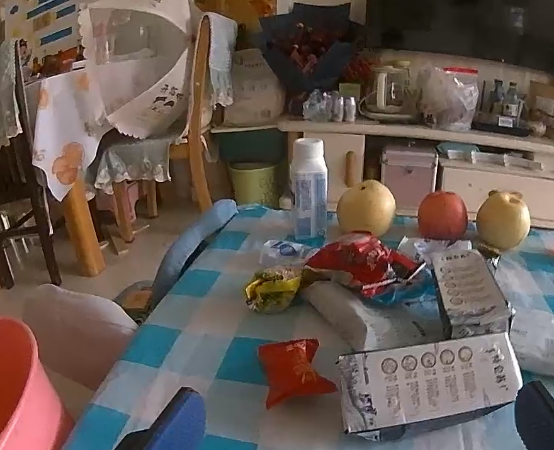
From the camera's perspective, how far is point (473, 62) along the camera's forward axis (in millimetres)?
1441

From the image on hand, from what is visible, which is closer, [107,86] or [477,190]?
[107,86]

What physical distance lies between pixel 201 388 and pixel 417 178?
1.300 meters

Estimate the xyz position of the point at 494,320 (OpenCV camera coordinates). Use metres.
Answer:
(0.168, 0.072, 0.260)

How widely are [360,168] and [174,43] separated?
2.898 ft

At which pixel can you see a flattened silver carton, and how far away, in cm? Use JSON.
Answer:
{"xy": [429, 389], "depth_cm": 23.0}

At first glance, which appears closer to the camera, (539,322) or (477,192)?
(539,322)

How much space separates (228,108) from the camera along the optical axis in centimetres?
165.9

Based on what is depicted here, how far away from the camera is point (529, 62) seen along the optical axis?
4.434 feet

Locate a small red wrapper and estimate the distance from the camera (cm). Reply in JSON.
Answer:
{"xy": [294, 371], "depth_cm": 27.6}

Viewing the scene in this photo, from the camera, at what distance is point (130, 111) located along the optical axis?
1252 mm

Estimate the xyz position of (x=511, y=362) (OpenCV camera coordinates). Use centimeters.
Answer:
(16.7, 9.7, 22.8)

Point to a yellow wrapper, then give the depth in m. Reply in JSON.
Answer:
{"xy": [271, 292], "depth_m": 0.371}

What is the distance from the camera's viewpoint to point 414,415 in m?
0.224

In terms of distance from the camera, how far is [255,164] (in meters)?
1.668

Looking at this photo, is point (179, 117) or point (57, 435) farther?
point (179, 117)

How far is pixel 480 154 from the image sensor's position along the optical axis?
139.4 cm

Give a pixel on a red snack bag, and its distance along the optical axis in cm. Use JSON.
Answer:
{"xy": [362, 264], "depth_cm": 35.6}

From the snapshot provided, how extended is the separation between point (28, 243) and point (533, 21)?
265.5 cm

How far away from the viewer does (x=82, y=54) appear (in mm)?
1352

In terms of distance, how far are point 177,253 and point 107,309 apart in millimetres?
136
